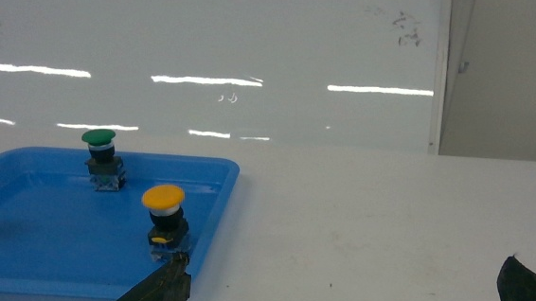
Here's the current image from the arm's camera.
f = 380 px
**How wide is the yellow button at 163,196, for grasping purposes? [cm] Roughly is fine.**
4

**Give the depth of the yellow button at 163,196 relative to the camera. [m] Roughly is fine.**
0.36

